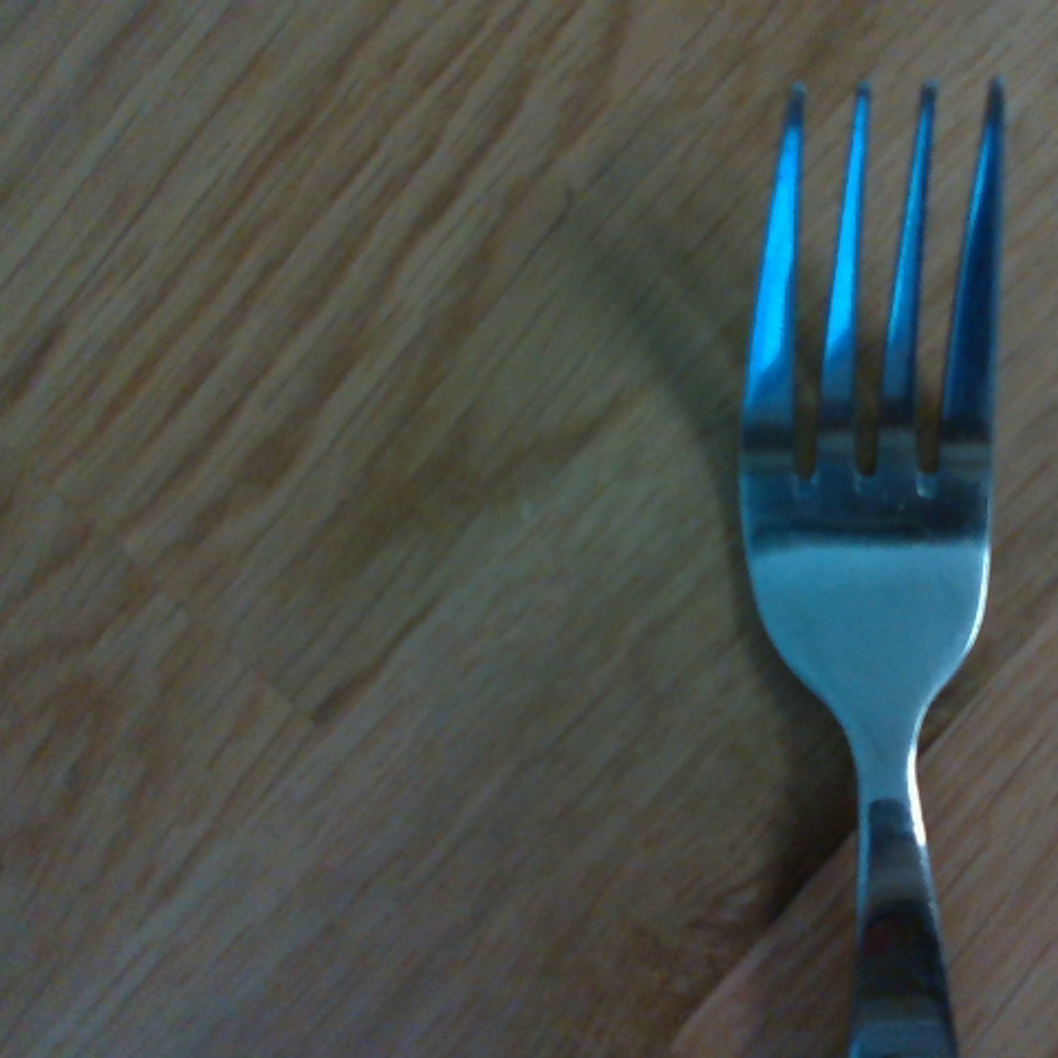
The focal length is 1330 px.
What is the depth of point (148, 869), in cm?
14.3
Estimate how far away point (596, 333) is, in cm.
14.6
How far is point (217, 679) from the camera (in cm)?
14.4
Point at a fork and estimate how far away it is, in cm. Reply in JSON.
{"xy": [869, 563], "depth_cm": 14.1}
